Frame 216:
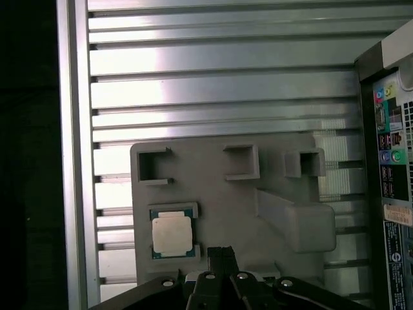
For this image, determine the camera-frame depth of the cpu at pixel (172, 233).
0.280 m.
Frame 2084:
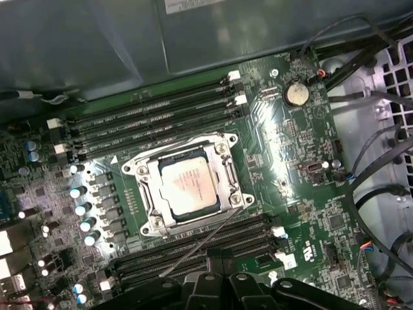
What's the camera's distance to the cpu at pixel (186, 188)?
0.215 m.
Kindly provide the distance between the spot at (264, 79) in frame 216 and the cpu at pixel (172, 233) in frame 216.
0.211 m.
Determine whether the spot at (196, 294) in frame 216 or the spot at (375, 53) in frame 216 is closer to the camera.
The spot at (196, 294) in frame 216.
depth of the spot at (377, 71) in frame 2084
0.248 m.
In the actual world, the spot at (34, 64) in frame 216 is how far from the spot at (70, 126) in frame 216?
1.083 m.
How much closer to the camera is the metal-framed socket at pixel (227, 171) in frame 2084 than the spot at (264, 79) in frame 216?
0.089 m.
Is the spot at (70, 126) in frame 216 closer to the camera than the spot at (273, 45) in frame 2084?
Nope.
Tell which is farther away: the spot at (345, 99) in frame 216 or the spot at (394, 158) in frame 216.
The spot at (345, 99) in frame 216.
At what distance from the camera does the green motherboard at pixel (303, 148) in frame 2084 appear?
0.232 m.
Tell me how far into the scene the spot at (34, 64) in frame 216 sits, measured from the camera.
1.125 m.
